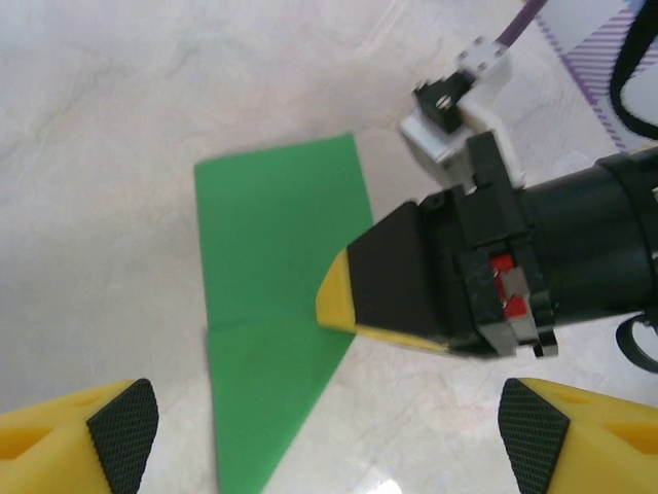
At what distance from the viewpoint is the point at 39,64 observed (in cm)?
22.4

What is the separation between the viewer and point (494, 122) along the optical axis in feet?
0.574

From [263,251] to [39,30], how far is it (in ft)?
0.596

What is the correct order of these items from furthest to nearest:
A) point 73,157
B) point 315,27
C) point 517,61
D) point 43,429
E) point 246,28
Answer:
point 517,61, point 315,27, point 246,28, point 73,157, point 43,429

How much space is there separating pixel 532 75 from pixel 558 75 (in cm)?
7.1

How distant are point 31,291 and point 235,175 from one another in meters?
0.125

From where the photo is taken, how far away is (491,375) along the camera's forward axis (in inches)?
11.47

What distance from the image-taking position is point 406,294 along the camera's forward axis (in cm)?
15.8

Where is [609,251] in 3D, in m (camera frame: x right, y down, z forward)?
(0.093, 0.001, 0.130)

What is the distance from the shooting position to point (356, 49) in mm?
360

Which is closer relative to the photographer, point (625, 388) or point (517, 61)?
point (625, 388)

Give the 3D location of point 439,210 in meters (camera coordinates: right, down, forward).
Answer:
(0.049, -0.016, 0.169)

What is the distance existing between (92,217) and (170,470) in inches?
5.11

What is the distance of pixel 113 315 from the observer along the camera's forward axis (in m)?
0.195

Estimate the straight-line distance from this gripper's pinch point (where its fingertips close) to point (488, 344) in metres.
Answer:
0.090

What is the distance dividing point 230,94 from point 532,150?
33.1cm

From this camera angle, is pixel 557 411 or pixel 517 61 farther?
pixel 517 61

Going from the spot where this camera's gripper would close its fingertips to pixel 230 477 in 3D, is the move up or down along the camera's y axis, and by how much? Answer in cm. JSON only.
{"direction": "down", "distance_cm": 7.5}

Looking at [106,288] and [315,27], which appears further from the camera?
[315,27]

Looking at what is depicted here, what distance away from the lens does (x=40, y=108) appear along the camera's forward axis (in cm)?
21.6

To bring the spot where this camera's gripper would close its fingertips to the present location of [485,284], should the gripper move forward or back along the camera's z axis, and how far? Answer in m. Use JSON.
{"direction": "forward", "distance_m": 0.031}

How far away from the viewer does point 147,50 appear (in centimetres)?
26.0

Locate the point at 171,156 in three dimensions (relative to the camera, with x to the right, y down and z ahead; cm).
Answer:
(-9.1, -5.4, 24.0)

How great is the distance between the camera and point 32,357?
17.5 cm

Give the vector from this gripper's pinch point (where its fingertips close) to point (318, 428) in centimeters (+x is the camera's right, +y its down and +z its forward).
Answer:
(-0.4, 6.3, 12.7)

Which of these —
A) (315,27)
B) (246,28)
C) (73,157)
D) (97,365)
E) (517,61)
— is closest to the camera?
(97,365)
